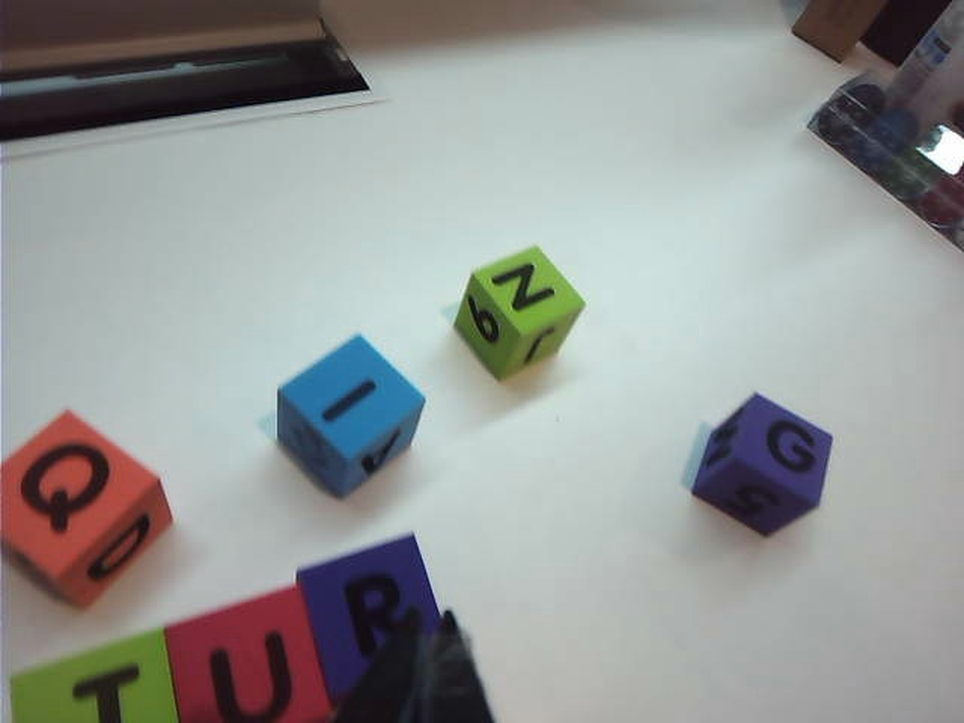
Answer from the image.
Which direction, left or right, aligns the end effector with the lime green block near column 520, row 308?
right
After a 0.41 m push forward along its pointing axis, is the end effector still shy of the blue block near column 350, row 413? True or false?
False
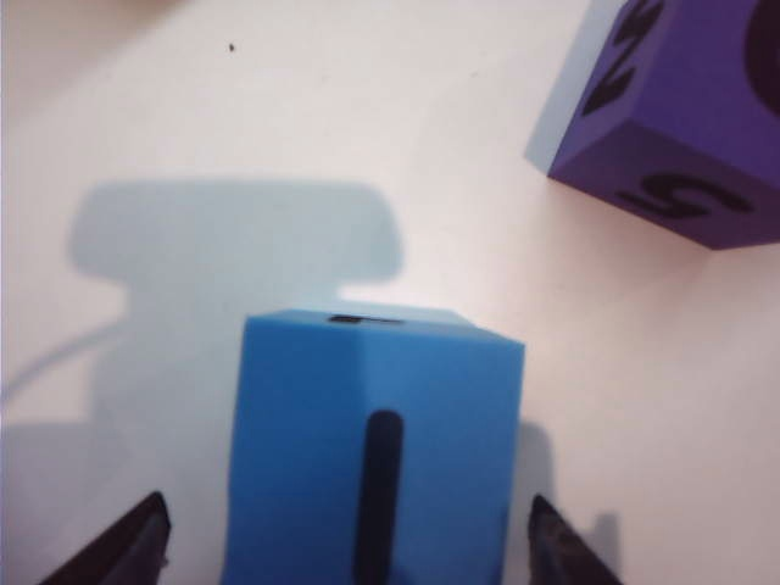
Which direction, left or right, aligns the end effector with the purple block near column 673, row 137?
right
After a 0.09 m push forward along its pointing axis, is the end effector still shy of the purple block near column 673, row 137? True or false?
False
